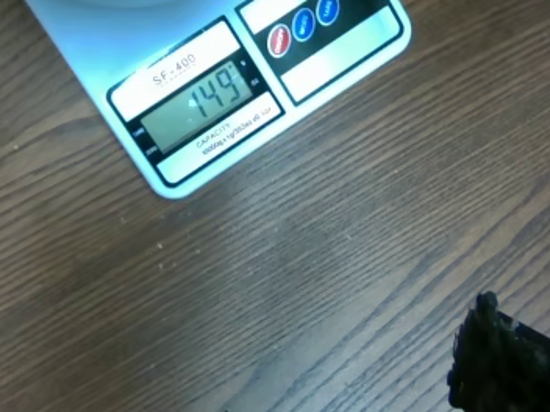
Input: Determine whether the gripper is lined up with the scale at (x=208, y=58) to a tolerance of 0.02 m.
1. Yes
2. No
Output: 1
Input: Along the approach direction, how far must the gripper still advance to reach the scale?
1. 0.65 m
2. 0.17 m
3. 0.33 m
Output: 2
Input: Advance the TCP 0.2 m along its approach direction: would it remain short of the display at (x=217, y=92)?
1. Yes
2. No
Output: 2
